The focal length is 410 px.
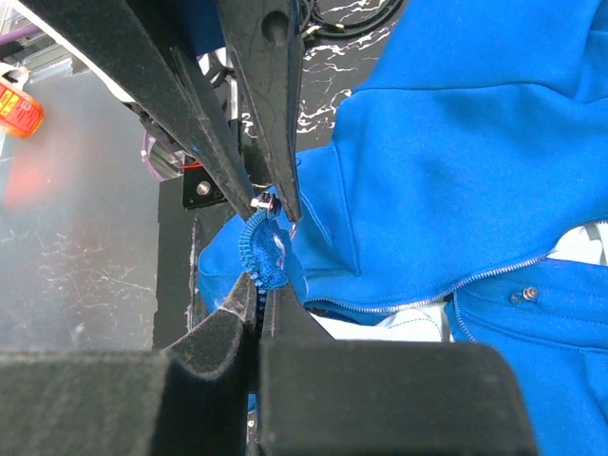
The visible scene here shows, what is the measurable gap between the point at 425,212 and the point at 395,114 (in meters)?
0.110

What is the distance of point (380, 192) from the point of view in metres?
0.440

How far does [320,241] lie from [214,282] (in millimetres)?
124

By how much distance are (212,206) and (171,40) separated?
43.2cm

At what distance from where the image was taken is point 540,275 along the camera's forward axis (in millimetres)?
337

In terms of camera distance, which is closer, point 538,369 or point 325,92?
point 538,369

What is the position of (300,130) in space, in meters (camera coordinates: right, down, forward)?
(-0.005, -0.125, 0.532)

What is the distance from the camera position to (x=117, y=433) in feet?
0.095

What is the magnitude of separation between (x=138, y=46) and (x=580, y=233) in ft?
1.270

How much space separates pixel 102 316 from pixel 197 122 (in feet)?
1.630

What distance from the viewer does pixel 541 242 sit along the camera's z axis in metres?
0.340

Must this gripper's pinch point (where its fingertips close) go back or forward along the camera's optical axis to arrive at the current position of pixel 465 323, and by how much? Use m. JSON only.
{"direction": "forward", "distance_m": 0.201}

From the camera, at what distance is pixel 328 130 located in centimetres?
51.8

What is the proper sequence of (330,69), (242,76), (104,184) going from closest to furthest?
1. (242,76)
2. (330,69)
3. (104,184)

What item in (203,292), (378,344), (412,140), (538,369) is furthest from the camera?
(203,292)

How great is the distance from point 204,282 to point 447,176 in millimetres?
277

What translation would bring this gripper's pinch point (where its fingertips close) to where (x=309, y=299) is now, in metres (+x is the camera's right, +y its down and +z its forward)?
(0.018, 0.048, 0.240)

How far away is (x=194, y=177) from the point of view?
0.563 metres

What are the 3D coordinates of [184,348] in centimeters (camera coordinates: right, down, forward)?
(-2.3, 2.3, 7.8)

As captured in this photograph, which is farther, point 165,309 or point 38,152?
point 38,152

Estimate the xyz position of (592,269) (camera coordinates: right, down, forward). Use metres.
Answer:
(0.222, 0.032, 0.323)

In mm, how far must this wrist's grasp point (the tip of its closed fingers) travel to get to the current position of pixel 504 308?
269

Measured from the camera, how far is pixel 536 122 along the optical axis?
37.6 centimetres

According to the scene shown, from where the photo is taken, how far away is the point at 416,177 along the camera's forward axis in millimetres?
422

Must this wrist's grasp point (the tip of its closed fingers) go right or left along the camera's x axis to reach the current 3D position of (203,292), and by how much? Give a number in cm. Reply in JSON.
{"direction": "left", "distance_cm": 10.0}

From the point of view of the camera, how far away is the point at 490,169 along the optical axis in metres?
0.390

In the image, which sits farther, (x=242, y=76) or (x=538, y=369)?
(x=538, y=369)
